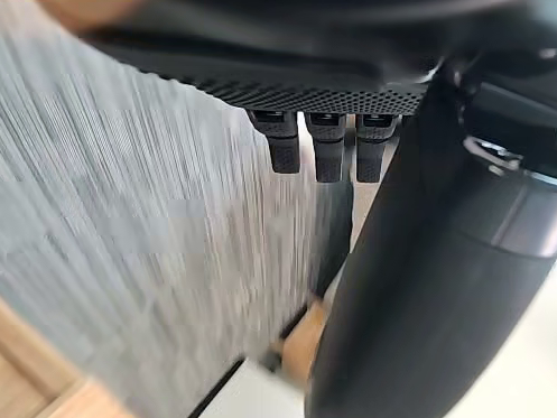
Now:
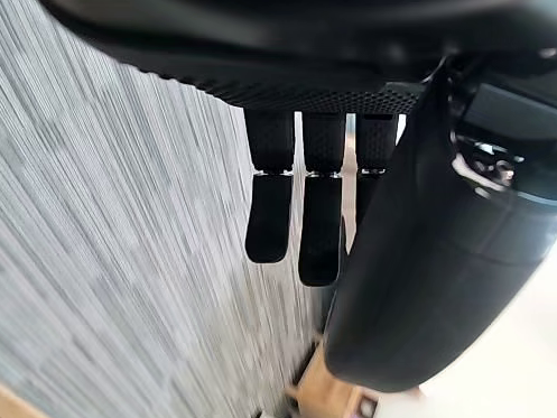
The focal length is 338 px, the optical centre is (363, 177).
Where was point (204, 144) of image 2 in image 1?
hidden
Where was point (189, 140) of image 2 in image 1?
hidden
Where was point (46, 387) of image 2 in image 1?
[13, 277]
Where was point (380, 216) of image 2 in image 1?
on the gripper
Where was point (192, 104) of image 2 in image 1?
hidden
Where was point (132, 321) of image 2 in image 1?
[117, 232]
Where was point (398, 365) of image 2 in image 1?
on the gripper
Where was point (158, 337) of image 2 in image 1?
[143, 257]
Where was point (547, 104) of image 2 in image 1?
on the gripper
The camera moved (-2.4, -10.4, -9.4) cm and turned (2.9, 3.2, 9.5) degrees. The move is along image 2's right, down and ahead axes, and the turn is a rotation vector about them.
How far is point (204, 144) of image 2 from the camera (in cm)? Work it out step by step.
In image 1: hidden, so can't triangulate
Estimated depth ≈ 105.6 cm
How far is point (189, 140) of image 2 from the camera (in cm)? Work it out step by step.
In image 1: hidden, so can't triangulate
Estimated depth ≈ 99.1 cm
